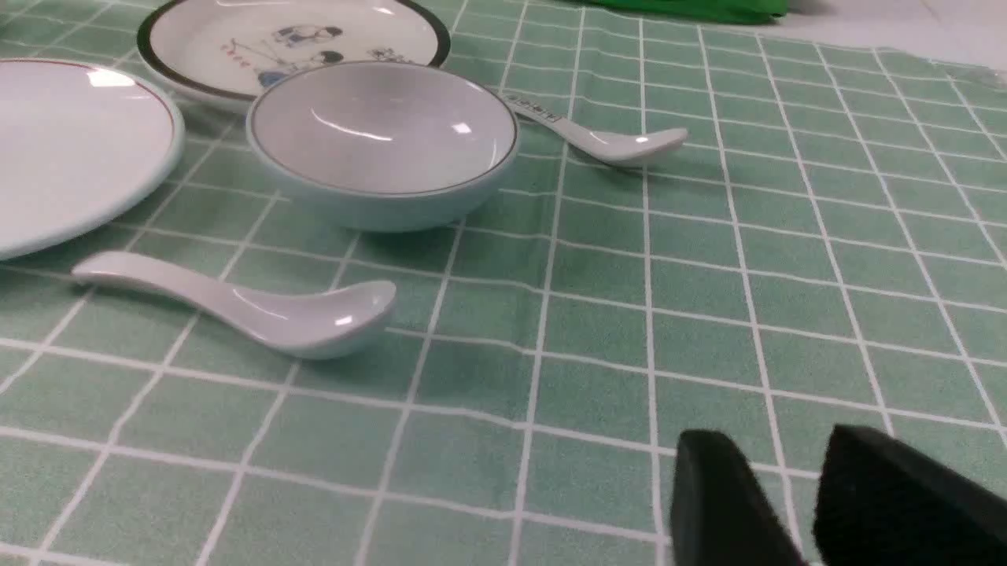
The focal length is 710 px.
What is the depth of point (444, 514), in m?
0.244
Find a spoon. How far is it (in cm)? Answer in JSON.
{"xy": [260, 306], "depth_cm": 30.2}
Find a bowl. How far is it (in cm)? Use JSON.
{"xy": [383, 145], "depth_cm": 39.7}
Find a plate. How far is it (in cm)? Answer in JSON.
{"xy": [71, 149], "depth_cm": 36.9}
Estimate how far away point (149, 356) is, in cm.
28.2
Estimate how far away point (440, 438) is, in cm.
26.7
